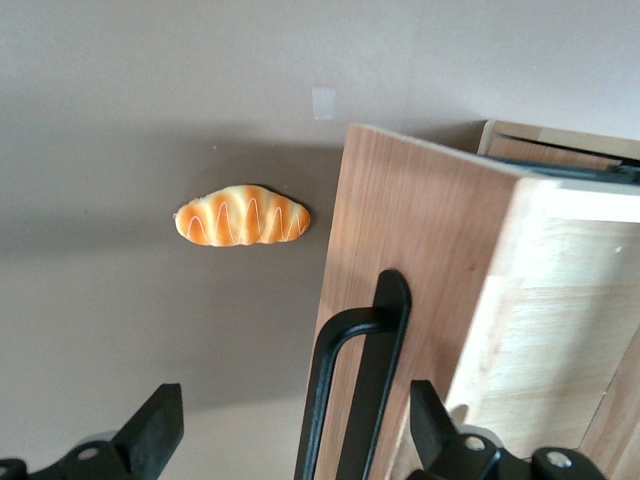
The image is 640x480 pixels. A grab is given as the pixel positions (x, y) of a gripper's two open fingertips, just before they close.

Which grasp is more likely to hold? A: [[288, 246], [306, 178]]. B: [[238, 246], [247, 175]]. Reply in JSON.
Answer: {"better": "B", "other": "off_balance"}

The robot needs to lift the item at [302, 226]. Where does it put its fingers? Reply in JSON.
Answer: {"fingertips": [[243, 174], [244, 246]]}

